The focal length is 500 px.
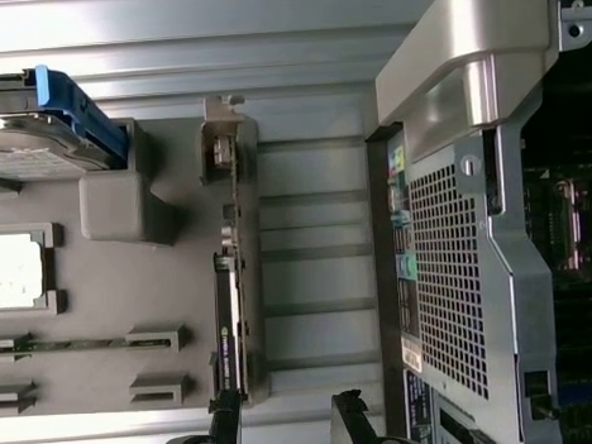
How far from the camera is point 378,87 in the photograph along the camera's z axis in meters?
0.315

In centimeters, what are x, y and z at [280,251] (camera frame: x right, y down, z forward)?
(-1.2, 2.1, 36.2)

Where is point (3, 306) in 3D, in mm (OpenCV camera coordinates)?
(-201, 58, 323)

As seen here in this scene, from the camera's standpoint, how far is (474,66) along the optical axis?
8.42 inches

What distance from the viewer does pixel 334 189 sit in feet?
1.207

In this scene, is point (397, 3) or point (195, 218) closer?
point (195, 218)

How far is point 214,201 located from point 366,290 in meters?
0.127

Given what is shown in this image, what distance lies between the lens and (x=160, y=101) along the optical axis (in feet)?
1.190

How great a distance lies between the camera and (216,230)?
1.163 ft

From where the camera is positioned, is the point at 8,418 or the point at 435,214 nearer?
the point at 435,214

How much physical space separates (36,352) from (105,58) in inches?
8.42

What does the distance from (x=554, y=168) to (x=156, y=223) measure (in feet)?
0.904

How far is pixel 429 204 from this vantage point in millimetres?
285

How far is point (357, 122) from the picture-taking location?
0.372 m

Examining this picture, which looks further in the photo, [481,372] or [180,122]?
[180,122]

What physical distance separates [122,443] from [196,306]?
0.115 m

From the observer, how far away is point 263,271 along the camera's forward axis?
360 millimetres

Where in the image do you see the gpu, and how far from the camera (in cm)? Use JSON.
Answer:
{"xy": [227, 278], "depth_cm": 27.7}
